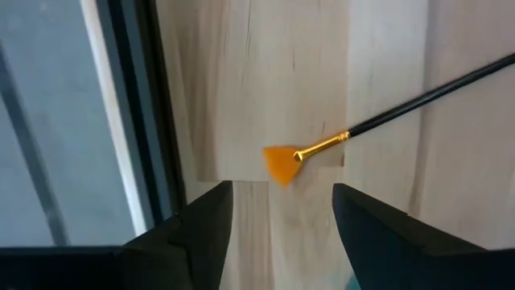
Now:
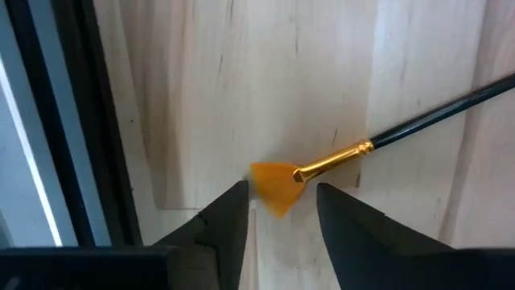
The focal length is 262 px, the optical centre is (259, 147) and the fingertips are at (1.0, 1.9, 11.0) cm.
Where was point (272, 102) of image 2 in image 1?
[277, 104]
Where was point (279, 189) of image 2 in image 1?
[283, 166]
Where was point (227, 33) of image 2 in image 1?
[246, 60]
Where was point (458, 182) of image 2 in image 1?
[420, 163]
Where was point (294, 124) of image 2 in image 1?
[293, 119]
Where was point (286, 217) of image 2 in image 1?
[289, 187]
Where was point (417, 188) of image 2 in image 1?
[388, 167]
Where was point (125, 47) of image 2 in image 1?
[180, 69]
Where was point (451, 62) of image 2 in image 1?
[406, 72]
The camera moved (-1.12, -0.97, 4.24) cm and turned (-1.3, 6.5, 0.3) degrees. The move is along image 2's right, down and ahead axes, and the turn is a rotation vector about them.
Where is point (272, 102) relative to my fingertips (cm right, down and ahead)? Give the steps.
Same point in image 1: (277, 104)
Lens distortion: small
Without the rotation = (277, 104) rotated by (1.3, -6.5, -0.3) degrees = (247, 98)
Disparity in x = 247 - 272 = -25 px
Pixels from centre = 247 - 259 = -12 px
Depth = (focal length × move right - pixels from centre × move ahead) / disparity = (262 × (-1.12) - (-12) × 4.24) / (-25) = (-293.44 - (-50.88)) / (-25) = -242.56 / (-25) = 9.7 cm
Right of the camera = (x - centre x) × depth / focal length = (272 - 259) × 9.7 / 262 = 0.5 cm
Down from the camera = (y - centre y) × depth / focal length = (102 - 147) × 9.7 / 262 = -1.7 cm
Offset = (right, down, depth) - fingertips = (0.5, -1.7, 9.7) - (1.0, 1.9, 11.0) = (-0.5, -3.6, -1.3) cm
Between the fingers? no
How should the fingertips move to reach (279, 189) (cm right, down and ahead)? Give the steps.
Same point in image 1: (283, 166)
Lens distortion: small
Without the rotation = (283, 166) rotated by (1.3, -6.5, -0.3) degrees = (253, 160)
Disparity in y = 160 - 189 = -29 px
Pixels from centre = 160 - 147 = 13 px
Depth = (focal length × move down - pixels from centre × move ahead) / disparity = (262 × (-0.97) - 13 × 4.24) / (-29) = (-254.14 - 55.12) / (-29) = -309.26 / (-29) = 10.7 cm
Right of the camera = (x - centre x) × depth / focal length = (279 - 259) × 10.7 / 262 = 0.8 cm
Down from the camera = (y - centre y) × depth / focal length = (189 - 147) × 10.7 / 262 = 1.7 cm
Offset = (right, down, depth) - fingertips = (0.8, 1.7, 10.7) - (1.0, 1.9, 11.0) = (-0.2, -0.2, -0.3) cm
Between the fingers? yes
